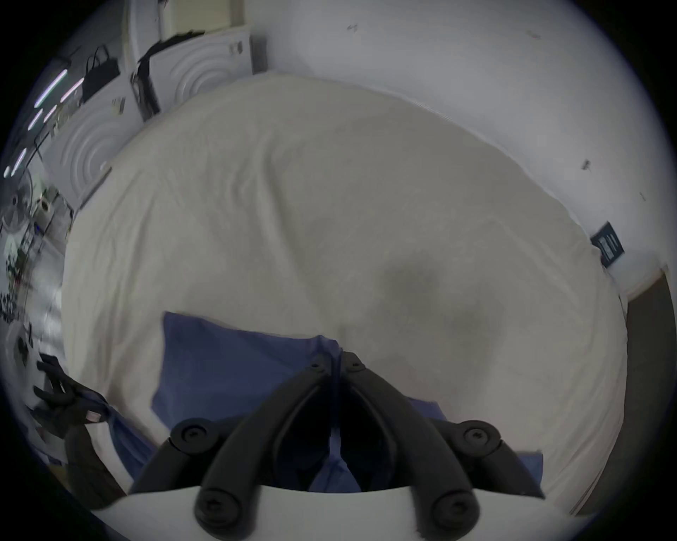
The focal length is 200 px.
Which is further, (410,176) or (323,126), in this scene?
(323,126)

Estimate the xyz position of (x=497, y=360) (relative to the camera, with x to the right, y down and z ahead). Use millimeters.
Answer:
(172, 97, 157)

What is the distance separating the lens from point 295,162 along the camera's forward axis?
11.33 inches

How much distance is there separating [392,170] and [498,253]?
203 millimetres

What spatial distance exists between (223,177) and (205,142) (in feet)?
0.743

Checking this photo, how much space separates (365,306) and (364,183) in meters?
0.177

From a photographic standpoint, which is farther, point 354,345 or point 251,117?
point 251,117

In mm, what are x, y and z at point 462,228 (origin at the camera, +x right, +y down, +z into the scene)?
(169, -58, 235)

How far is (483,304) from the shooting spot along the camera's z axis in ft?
0.611

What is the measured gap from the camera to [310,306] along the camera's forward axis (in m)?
0.183

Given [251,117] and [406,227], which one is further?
[251,117]

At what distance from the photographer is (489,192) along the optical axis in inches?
11.19

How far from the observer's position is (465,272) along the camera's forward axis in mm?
204

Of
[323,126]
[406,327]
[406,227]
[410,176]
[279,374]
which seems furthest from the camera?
[323,126]

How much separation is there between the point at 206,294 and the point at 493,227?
1.292 feet

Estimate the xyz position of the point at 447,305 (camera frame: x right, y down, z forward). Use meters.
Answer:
(0.113, 0.036, 0.186)

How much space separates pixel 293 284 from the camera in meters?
0.192

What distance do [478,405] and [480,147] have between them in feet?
2.008

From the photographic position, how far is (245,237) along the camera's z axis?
21.7 centimetres

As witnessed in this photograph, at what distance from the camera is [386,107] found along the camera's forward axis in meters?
0.472

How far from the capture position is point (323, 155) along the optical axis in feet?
0.981

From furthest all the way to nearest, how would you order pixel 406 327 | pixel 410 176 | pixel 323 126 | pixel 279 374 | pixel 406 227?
pixel 323 126
pixel 410 176
pixel 406 227
pixel 406 327
pixel 279 374

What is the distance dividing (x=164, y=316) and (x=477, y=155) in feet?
2.217
